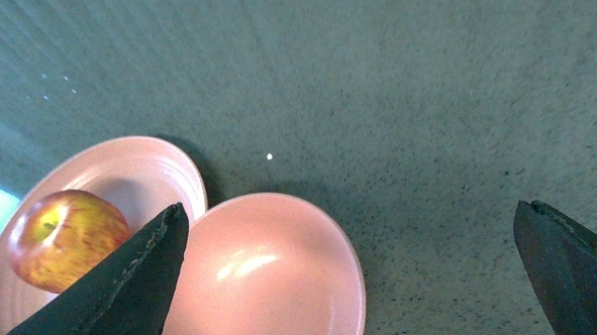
> Determine the lateral and vertical displacement of the end effector required to align it with the bowl seen at 264,278 in the gripper's own frame.
A) 38 millimeters left / 169 millimeters up B) 38 millimeters right / 169 millimeters down C) 38 millimeters right / 169 millimeters up D) 38 millimeters left / 169 millimeters down
D
> What 3D move, in the hand's own frame, puts the fingertips on the apple seen at 64,238?
A) 171 millimeters right / 133 millimeters up / 117 millimeters forward B) 171 millimeters right / 133 millimeters down / 117 millimeters forward C) 171 millimeters left / 133 millimeters up / 117 millimeters forward D) 171 millimeters left / 133 millimeters down / 117 millimeters forward
D
> What is the forward (approach-axis) distance from the jaw tips to the bowl seen at 264,278?
A) 75 millimeters B) 114 millimeters
B
